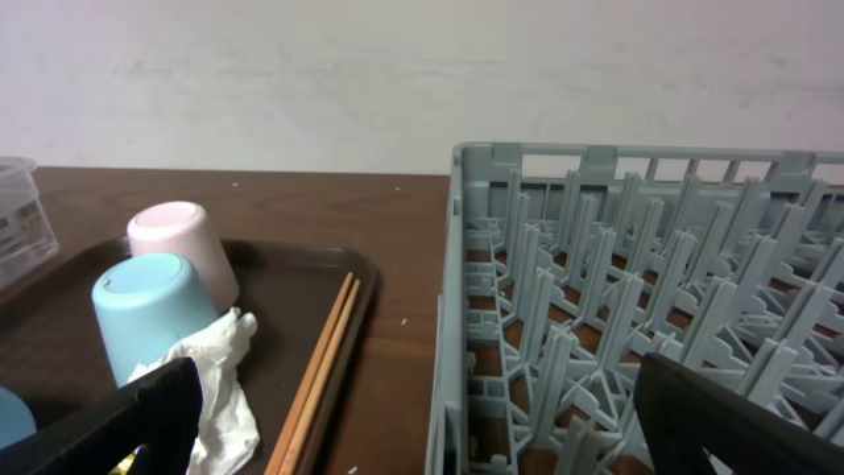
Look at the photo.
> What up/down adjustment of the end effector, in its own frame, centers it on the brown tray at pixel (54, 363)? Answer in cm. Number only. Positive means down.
14.2
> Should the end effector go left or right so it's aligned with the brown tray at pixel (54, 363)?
left
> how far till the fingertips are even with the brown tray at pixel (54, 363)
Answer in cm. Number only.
16.9
